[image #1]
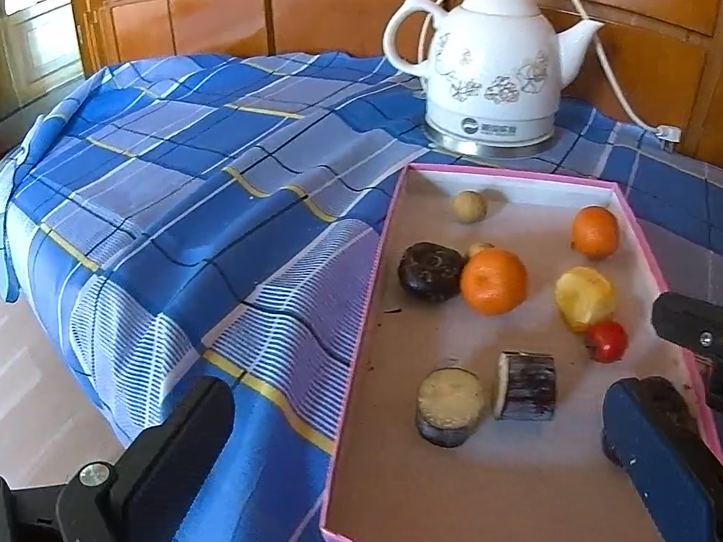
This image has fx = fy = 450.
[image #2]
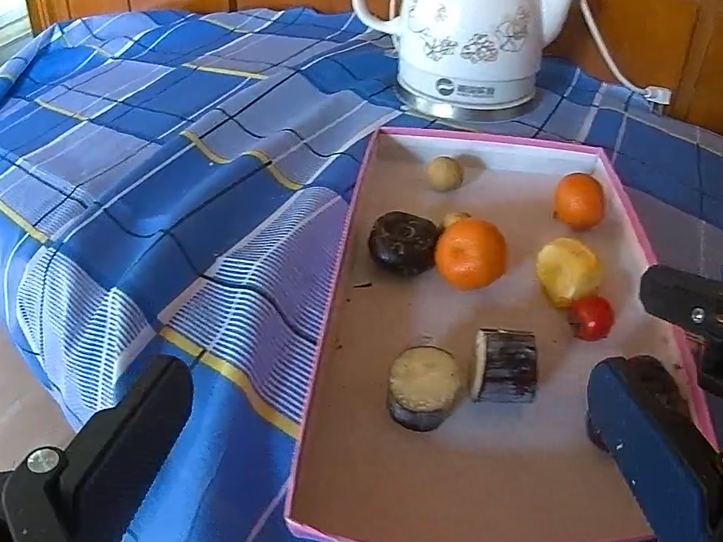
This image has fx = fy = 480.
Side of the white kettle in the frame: right.
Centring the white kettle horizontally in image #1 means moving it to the left.
